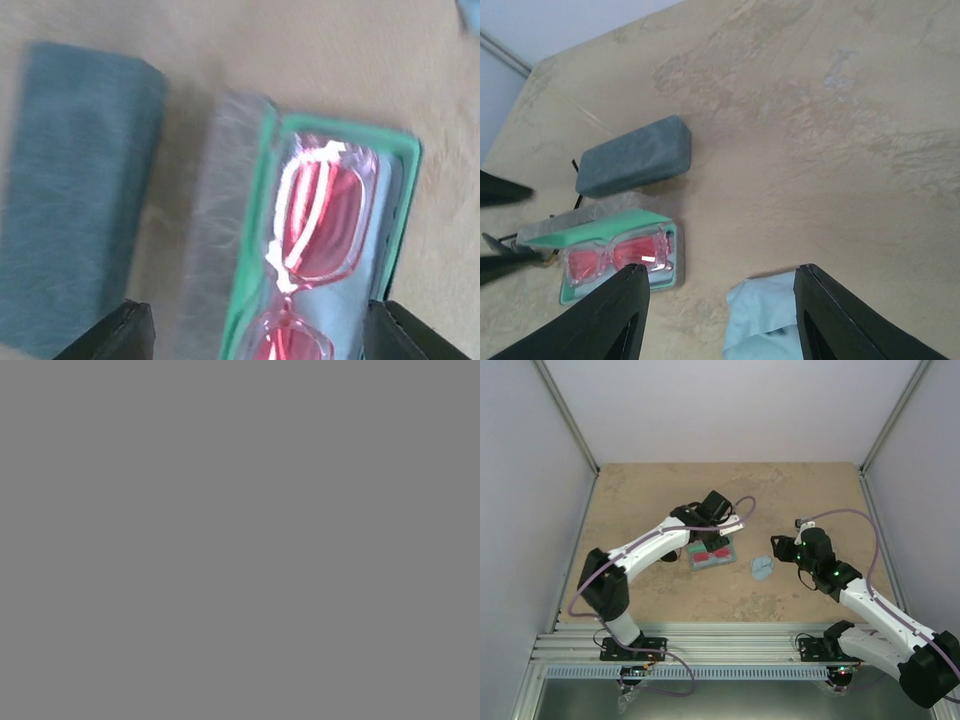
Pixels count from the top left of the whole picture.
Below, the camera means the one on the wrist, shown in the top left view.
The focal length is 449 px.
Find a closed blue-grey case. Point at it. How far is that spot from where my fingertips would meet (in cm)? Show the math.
Where the fingertips would meet: at (259, 325), depth ≈ 9.5 cm
Closed blue-grey case: at (74, 200), depth ≈ 21.7 cm
Ahead = object depth - fingertip depth = 21.7 - 9.5 = 12.2 cm
Right of the fingertips ≈ -8.8 cm
Down from the fingertips ≈ -1.8 cm
Distance = √(ahead² + right² + down²) = √(12.2² + (-8.8)² + (-1.8)²) = 15.1 cm
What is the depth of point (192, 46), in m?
0.23
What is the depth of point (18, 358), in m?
0.27
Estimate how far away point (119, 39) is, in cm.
24.5
